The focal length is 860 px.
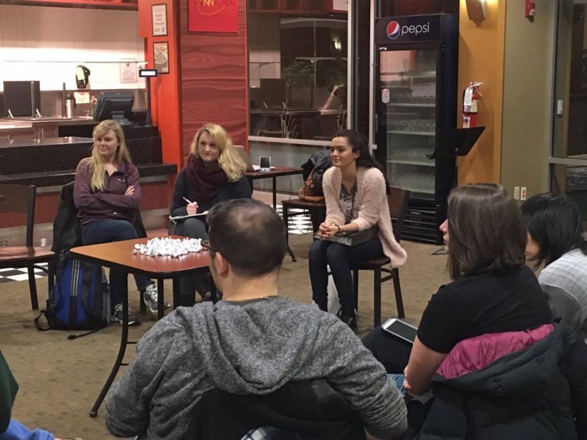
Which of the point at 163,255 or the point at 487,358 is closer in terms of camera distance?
the point at 487,358

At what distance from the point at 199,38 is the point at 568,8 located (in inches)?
131

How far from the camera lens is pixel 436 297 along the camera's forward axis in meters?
2.21

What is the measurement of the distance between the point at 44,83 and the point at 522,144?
6.48 m

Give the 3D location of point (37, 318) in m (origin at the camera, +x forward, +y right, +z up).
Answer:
(5.11, -1.52, -0.58)

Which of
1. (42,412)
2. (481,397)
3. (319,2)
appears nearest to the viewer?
(481,397)

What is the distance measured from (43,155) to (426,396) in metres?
5.55

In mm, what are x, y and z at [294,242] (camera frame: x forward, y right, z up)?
(7730, 9, -199)

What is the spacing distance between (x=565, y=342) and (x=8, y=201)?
408 cm

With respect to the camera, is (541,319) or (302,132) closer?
(541,319)

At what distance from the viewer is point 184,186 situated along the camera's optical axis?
17.4 ft

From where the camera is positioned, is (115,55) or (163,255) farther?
(115,55)

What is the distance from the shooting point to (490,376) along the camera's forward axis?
2.06 m

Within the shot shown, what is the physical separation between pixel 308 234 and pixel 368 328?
314 centimetres

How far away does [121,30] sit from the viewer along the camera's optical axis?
462 inches

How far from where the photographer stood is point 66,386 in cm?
411

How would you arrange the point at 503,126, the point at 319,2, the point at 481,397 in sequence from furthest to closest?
the point at 319,2 → the point at 503,126 → the point at 481,397

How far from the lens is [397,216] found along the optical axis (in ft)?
16.9

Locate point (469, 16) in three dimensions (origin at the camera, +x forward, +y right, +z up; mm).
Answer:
(7340, 1503, 1733)

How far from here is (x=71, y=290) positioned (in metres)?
4.96

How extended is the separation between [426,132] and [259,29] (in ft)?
12.3

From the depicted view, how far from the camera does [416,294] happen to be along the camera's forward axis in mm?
5840

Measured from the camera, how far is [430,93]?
25.9 ft
